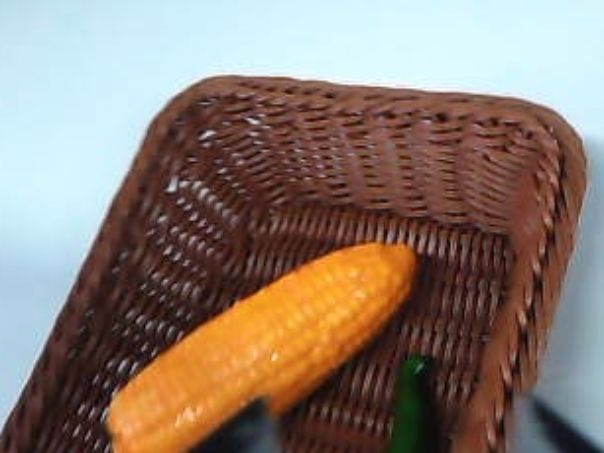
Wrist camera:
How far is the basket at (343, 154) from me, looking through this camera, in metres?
roughly 0.384 m
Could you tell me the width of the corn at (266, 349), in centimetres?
roughly 4.4 cm
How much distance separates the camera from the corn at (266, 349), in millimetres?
roughly 330 mm
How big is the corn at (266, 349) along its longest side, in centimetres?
roughly 13.3 cm
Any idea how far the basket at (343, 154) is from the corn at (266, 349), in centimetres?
roughly 9.8 cm
